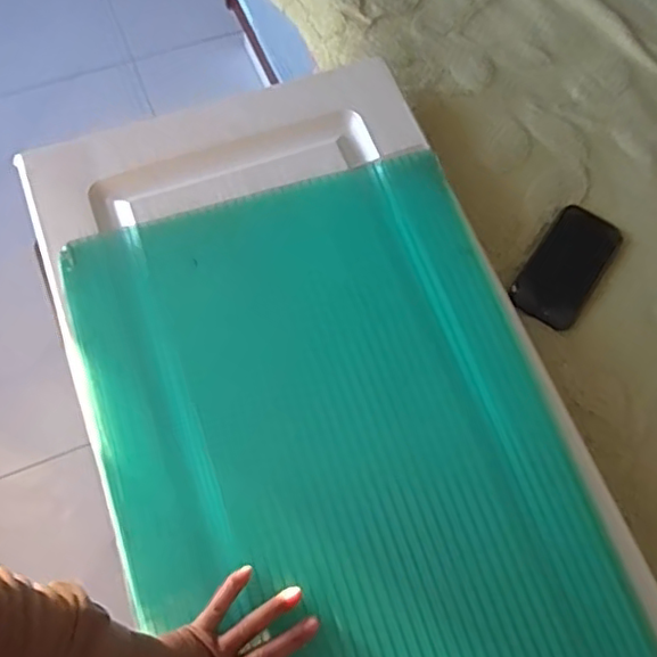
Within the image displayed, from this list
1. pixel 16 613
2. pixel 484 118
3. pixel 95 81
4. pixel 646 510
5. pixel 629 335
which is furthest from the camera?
pixel 95 81

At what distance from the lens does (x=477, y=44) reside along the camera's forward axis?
851mm

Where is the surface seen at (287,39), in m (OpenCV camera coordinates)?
(-0.056, -0.392, 0.915)

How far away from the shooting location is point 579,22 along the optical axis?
2.859 ft

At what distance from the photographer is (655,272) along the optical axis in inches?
29.34

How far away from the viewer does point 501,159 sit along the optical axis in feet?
2.582

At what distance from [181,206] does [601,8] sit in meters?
0.611

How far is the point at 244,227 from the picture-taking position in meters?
0.688

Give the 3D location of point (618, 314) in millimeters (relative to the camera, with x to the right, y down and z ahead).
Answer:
(313, -15, 730)

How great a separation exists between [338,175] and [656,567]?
49.0cm

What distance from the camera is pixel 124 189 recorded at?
0.712 metres

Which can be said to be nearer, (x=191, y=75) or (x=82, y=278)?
(x=82, y=278)

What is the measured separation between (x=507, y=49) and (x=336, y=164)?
29.9cm

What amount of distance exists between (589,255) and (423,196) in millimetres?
209

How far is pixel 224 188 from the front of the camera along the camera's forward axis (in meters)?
0.720

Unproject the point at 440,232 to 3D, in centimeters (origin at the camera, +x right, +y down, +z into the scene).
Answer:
(11.3, -9.7, 68.5)

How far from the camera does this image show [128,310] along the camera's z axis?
651 mm

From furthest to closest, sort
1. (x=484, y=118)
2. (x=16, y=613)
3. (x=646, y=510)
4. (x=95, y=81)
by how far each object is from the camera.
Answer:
1. (x=95, y=81)
2. (x=484, y=118)
3. (x=646, y=510)
4. (x=16, y=613)

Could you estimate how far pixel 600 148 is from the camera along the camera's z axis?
79.6 cm

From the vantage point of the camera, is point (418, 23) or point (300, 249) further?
point (418, 23)

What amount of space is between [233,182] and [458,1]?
407mm

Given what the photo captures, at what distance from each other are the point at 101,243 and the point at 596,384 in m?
0.522
